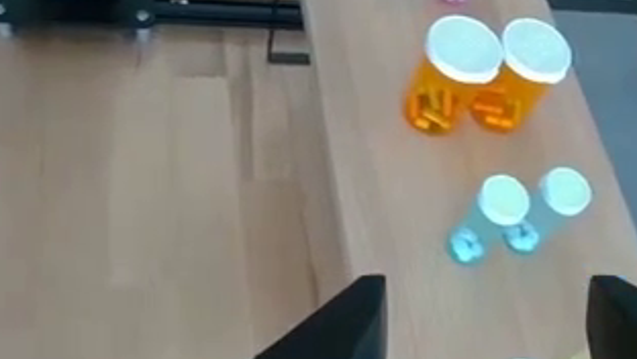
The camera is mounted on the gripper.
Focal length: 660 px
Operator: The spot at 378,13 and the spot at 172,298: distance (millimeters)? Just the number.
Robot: 253
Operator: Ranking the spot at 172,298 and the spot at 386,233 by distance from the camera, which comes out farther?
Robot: spot at 172,298
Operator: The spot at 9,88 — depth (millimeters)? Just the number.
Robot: 563
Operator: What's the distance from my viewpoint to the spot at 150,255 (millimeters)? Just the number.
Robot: 507
